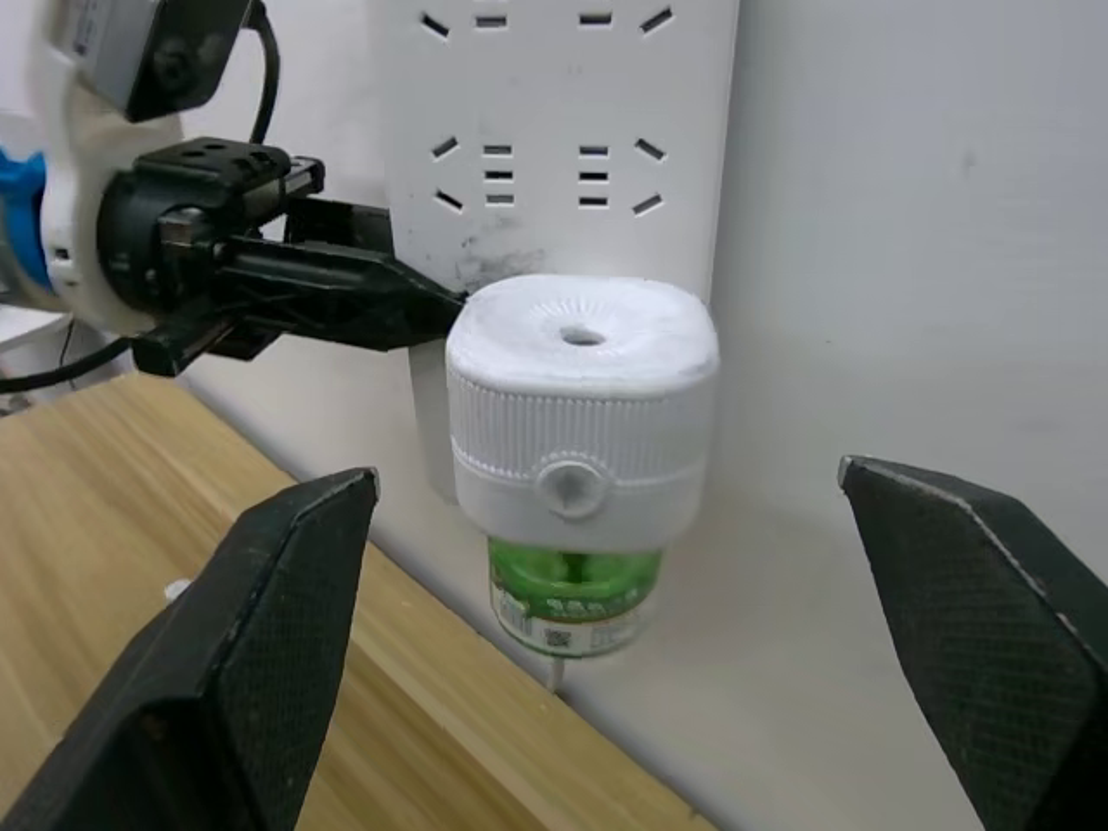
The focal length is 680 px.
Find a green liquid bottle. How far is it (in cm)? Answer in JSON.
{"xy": [572, 605], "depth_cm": 16.9}
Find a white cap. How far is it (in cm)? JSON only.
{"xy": [582, 376], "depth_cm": 12.9}
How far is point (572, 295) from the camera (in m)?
0.170
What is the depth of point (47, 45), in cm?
16.0
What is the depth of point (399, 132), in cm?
17.6
